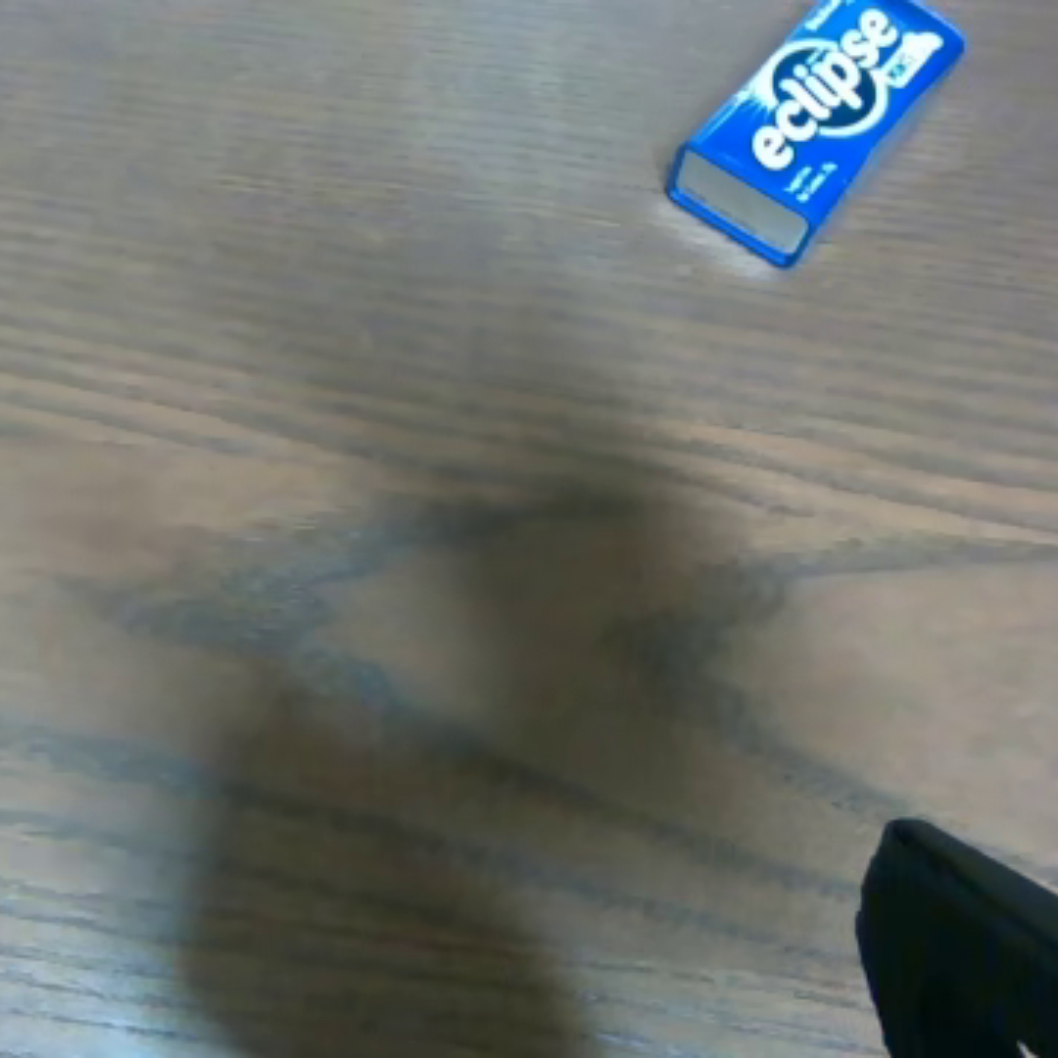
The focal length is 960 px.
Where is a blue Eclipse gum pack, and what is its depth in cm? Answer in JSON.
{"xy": [765, 171], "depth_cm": 22.6}
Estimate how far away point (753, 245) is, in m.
0.240
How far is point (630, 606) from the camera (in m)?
0.209
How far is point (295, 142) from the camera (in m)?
0.256
